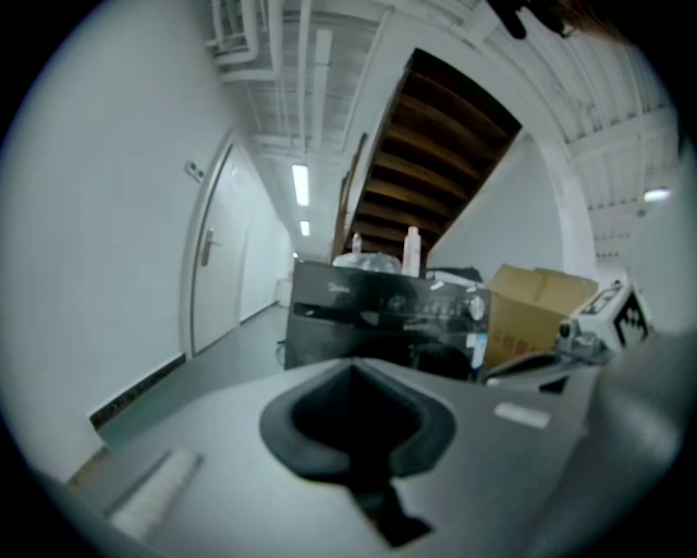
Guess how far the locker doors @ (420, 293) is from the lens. No locker doors in view, so I can't say.
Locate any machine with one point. (381, 316)
